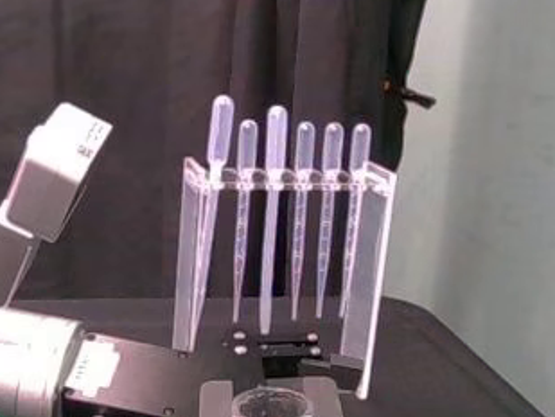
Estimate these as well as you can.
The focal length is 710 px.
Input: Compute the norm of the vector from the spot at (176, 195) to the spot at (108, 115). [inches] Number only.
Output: 7
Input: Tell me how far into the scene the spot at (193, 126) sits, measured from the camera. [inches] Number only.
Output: 45
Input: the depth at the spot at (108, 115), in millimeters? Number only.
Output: 1177
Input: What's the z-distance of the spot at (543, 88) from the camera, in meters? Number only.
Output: 1.05
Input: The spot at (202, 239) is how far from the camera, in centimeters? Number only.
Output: 53
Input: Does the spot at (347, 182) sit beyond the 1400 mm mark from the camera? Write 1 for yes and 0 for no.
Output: 0
